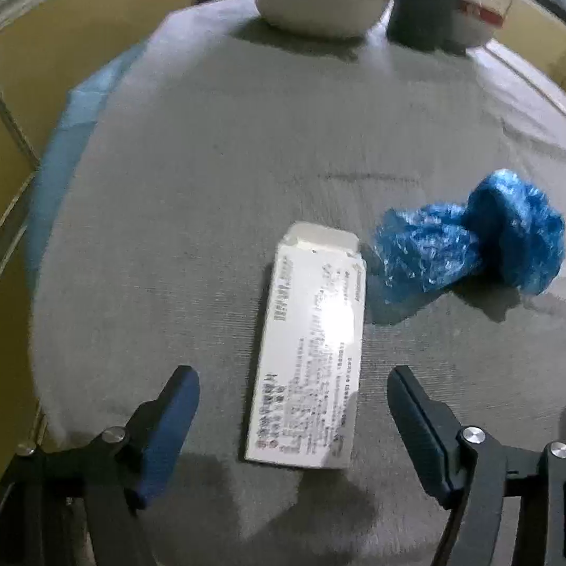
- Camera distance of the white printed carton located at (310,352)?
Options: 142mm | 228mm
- 142mm
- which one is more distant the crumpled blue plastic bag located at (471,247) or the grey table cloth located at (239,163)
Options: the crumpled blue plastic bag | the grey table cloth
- the grey table cloth
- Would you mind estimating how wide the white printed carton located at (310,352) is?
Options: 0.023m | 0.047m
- 0.047m
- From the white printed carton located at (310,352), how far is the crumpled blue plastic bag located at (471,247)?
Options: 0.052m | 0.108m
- 0.108m
